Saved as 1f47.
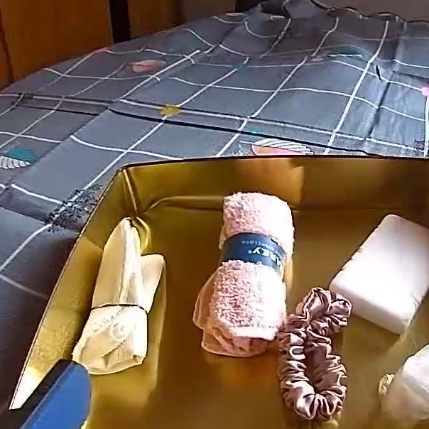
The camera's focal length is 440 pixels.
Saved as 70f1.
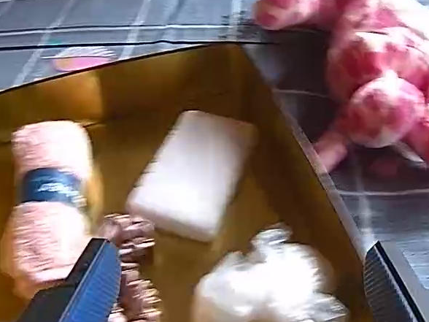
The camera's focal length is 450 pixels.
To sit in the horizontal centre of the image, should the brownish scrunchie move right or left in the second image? Right.
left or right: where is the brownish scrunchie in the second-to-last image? Right.
